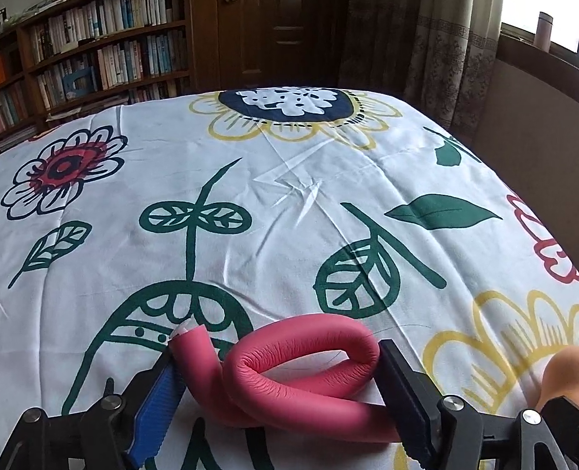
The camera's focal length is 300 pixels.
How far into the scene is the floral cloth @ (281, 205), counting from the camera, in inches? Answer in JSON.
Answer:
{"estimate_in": 7.4}
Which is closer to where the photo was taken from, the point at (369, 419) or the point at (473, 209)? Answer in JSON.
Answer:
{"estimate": "point at (369, 419)"}
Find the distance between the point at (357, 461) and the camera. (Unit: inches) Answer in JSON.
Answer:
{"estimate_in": 3.5}
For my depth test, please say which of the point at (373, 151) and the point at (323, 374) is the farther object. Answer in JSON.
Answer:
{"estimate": "point at (373, 151)"}
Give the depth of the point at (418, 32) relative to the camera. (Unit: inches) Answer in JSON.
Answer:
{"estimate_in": 38.6}
